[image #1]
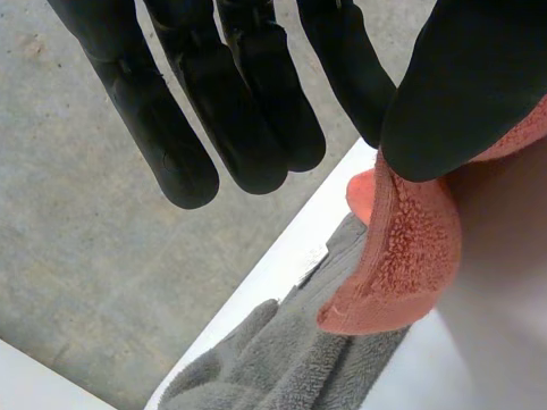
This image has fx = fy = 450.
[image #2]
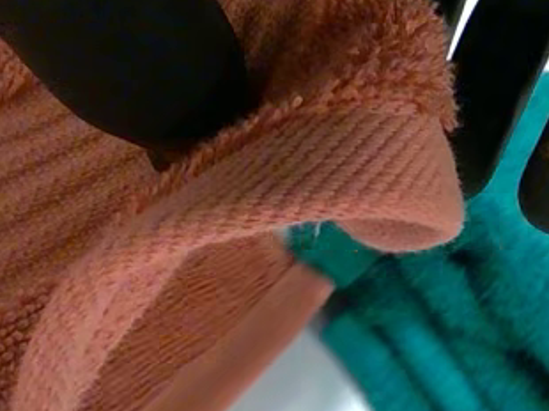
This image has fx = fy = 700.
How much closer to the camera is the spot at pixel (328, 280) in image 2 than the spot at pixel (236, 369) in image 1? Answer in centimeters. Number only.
11.9
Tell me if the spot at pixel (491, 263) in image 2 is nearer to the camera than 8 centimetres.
Nope
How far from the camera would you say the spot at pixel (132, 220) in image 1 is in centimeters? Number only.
62.7
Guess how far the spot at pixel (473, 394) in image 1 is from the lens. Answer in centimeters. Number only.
20.8
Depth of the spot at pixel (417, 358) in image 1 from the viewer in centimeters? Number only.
25.6
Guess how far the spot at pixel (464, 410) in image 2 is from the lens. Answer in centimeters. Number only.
20.9
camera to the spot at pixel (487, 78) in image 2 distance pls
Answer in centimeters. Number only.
13.3
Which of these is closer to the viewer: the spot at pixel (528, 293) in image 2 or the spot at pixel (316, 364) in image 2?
spot at pixel (528, 293) in image 2
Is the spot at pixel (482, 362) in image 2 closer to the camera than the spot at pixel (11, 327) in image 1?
Yep
